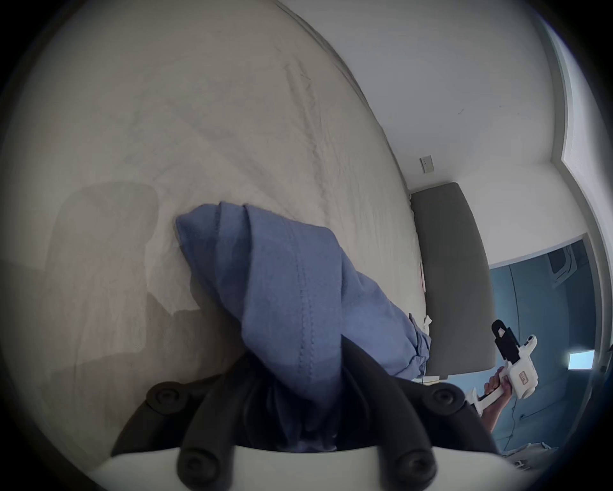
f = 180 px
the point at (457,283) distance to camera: 915 mm
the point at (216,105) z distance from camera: 88 mm
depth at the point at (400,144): 1127 mm
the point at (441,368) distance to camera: 729 mm
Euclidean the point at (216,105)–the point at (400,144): 1469 mm
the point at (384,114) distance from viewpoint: 961 mm
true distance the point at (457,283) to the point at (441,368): 559 mm
